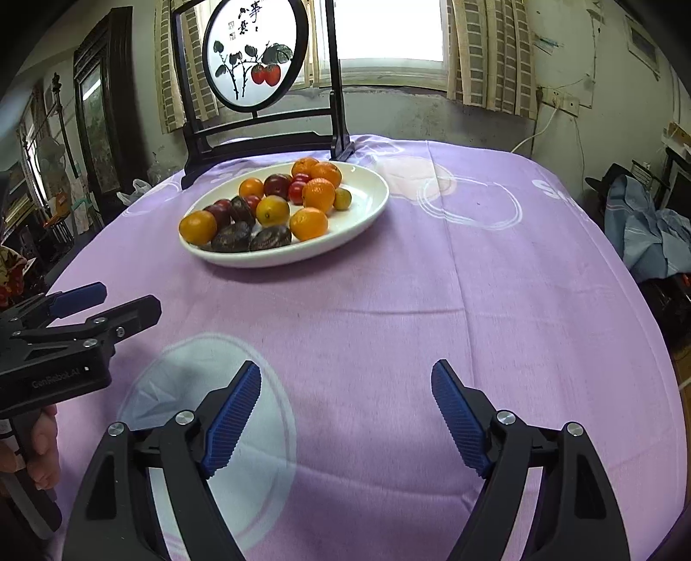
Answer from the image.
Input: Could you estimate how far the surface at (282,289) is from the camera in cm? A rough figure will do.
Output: 23 centimetres
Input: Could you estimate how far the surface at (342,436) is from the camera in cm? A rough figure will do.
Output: 14 centimetres
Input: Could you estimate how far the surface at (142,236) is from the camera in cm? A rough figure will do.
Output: 33 centimetres
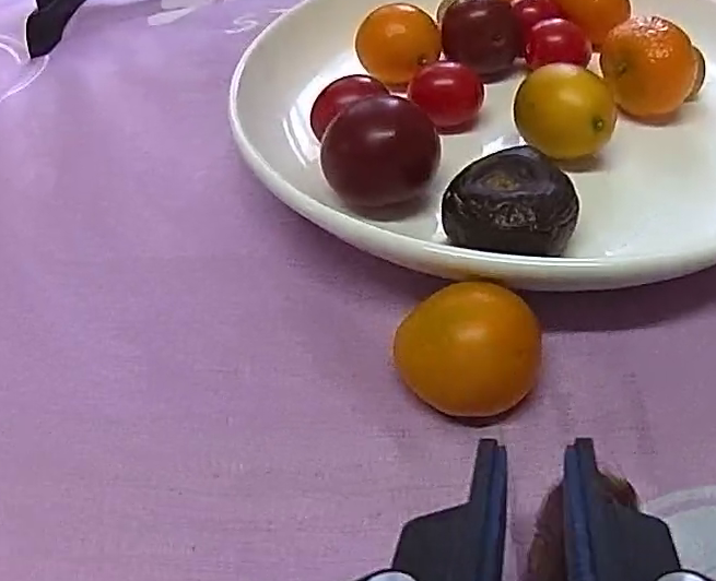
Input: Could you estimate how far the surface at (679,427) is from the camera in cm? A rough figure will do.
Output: 17 centimetres
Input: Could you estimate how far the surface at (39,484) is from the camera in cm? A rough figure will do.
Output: 19 centimetres
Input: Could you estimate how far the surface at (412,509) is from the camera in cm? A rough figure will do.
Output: 17 centimetres
